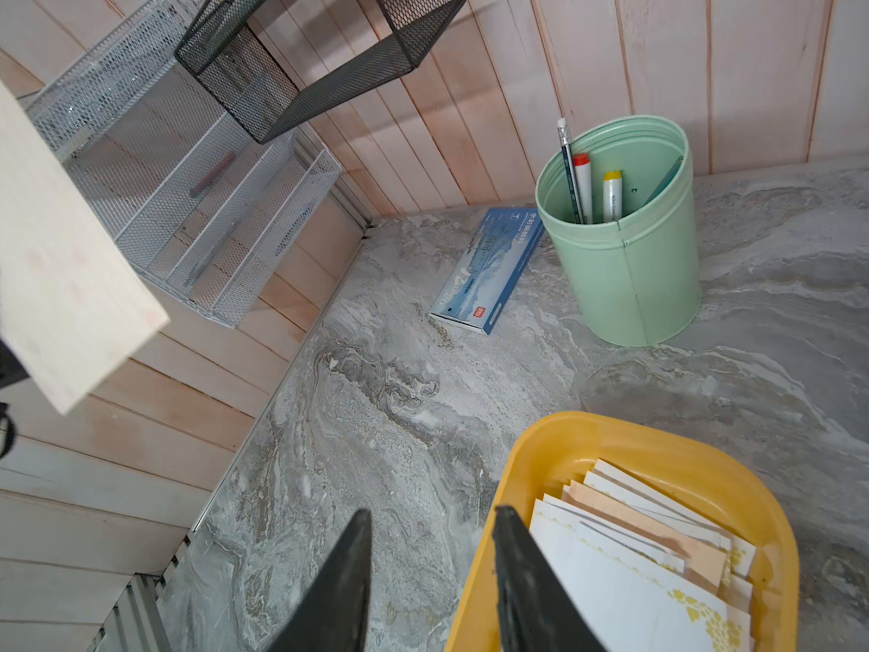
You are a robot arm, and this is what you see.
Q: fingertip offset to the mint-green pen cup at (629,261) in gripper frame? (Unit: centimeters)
13.9 cm to the right, then 0.6 cm up, then 19.4 cm forward.
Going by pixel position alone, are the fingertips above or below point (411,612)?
Above.
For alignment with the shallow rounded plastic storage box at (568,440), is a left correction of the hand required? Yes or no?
No.
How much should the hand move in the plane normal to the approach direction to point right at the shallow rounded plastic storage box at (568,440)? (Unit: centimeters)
10.9 cm to the right, then 13.2 cm down.
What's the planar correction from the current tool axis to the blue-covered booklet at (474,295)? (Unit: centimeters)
4.6 cm to the right, then 10.3 cm down.
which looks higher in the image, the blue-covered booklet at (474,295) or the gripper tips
The blue-covered booklet at (474,295).
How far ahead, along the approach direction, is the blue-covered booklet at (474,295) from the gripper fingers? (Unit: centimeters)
39.5 cm.
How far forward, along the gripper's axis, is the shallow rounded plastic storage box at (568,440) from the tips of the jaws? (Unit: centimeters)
17.1 cm.
